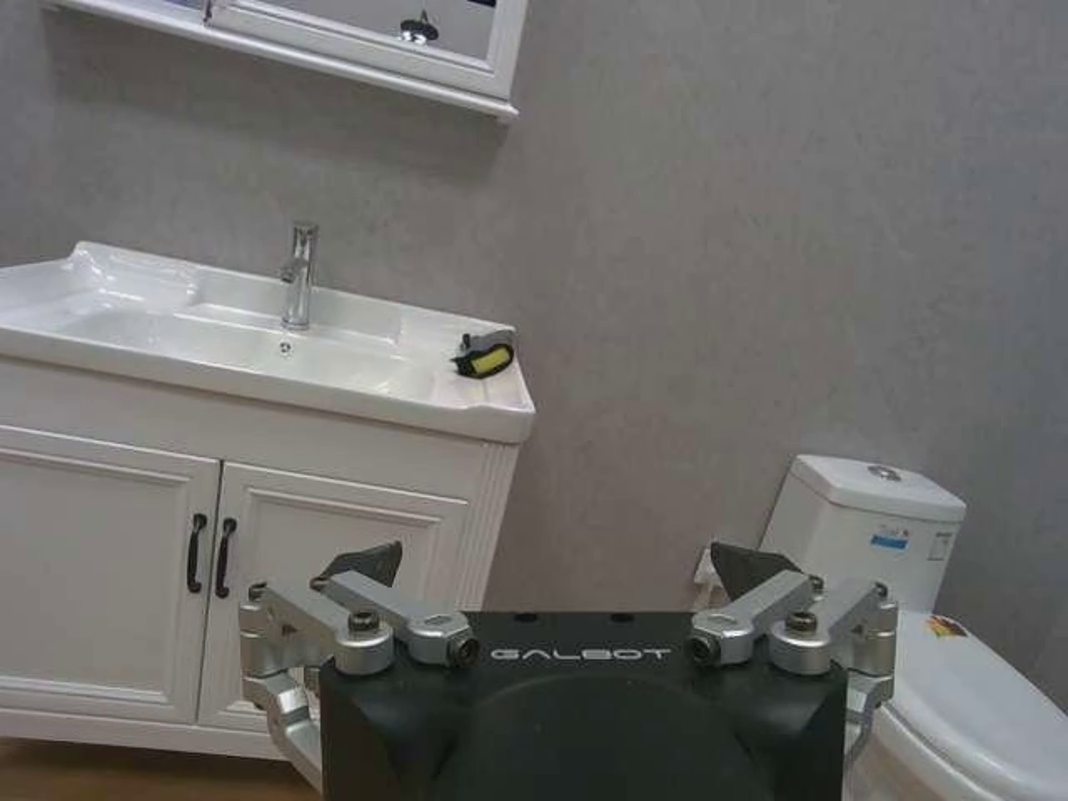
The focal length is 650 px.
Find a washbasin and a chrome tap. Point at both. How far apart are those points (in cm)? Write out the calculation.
Washbasin: pixel (105, 309), depth ≈ 104.3 cm
Chrome tap: pixel (297, 271), depth ≈ 114.0 cm
Offset across the image ≈ 29.0 cm
Depth offset = 114.0 - 104.3 = 9.7 cm
Straight-line distance = √(offset across the image² + depth offset²) = √(29.0² + 9.7²) = 30.6 cm
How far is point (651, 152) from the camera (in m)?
1.23
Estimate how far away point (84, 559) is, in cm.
88.1
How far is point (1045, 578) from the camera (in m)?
1.62
